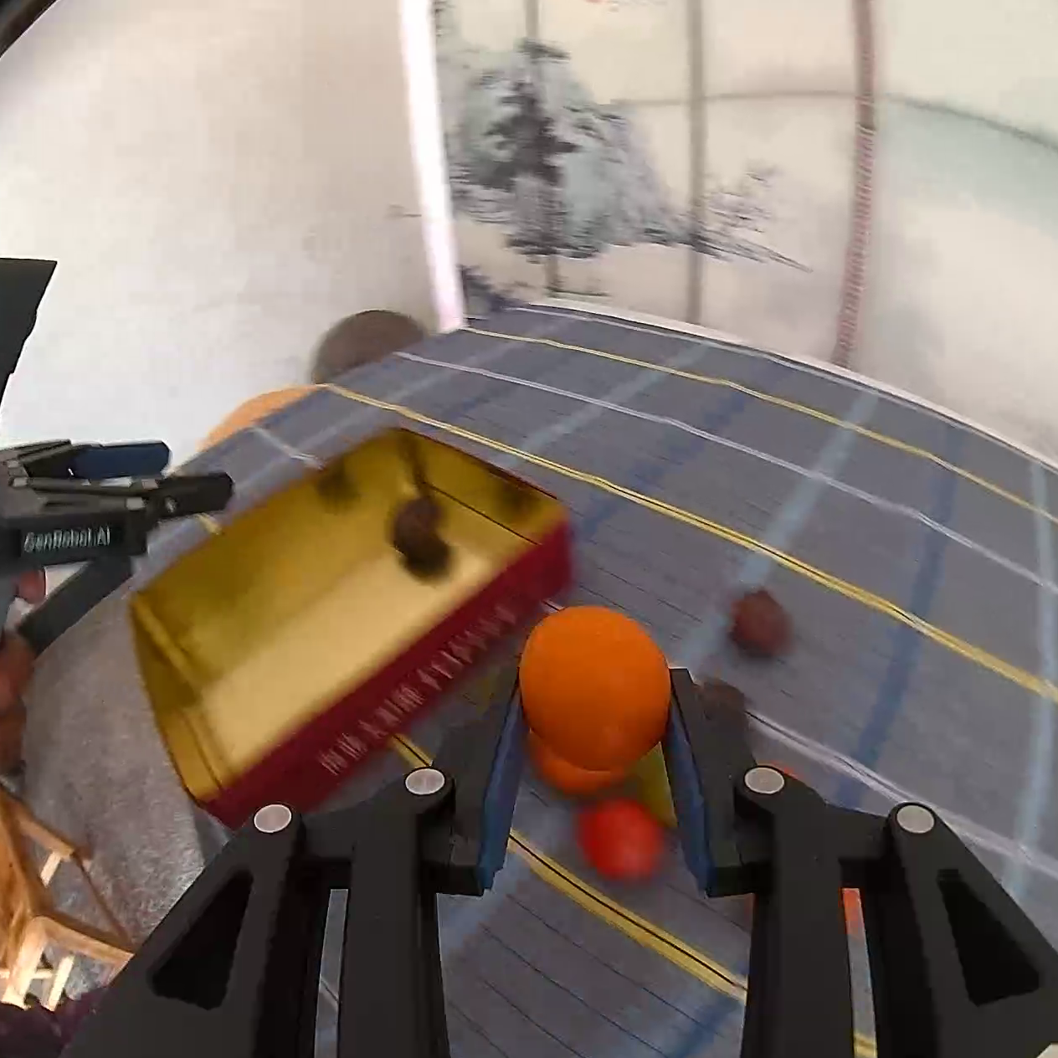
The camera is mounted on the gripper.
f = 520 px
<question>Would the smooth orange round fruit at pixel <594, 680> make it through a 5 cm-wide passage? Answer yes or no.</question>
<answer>Yes.</answer>
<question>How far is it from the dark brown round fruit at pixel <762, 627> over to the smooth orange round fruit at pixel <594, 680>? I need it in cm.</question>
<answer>16.7 cm.</answer>
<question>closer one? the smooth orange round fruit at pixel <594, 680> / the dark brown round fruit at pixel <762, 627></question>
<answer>The smooth orange round fruit.</answer>
